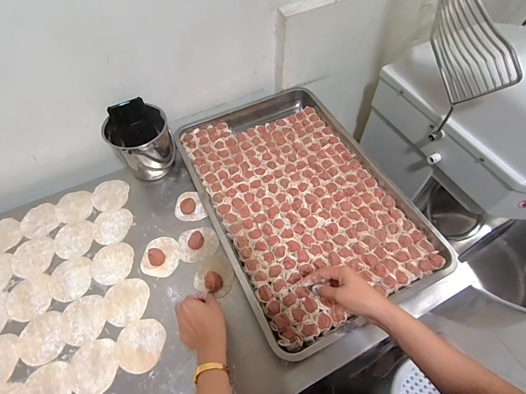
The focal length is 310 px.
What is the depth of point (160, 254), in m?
0.622
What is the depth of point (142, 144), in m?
0.651
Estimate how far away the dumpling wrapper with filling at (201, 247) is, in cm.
64.5
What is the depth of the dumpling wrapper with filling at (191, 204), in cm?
69.0
